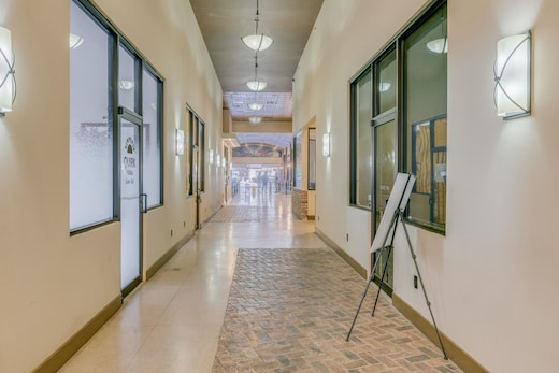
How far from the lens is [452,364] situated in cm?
279

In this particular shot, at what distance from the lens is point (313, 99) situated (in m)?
9.33

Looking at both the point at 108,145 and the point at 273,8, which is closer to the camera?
the point at 108,145

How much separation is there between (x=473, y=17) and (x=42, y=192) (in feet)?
10.4

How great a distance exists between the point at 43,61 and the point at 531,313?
11.1 ft

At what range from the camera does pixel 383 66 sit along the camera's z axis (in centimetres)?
466

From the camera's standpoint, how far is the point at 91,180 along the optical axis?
3.48 meters

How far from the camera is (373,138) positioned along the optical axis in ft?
16.2

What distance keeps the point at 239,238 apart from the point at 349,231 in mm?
3206

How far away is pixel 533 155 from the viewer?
2.02m

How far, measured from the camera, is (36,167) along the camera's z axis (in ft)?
7.96

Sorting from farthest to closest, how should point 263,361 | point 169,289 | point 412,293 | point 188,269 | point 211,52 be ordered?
point 211,52 > point 188,269 > point 169,289 > point 412,293 > point 263,361

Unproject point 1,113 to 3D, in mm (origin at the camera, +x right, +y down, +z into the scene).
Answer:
(-1551, -408, 2062)

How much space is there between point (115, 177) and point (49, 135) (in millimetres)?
1430

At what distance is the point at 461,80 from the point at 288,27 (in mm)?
7206

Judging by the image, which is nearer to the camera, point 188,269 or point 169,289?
point 169,289

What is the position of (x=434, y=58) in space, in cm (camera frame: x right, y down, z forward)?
(139, -115, 337)

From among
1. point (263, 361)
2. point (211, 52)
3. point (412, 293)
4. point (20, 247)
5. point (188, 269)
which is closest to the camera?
point (20, 247)

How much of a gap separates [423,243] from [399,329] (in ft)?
2.70

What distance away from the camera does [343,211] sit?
6.32 m

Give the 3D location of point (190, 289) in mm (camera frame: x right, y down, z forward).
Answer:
(-1091, 1267, 4578)

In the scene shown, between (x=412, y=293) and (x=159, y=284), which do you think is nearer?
(x=412, y=293)

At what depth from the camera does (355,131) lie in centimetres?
593
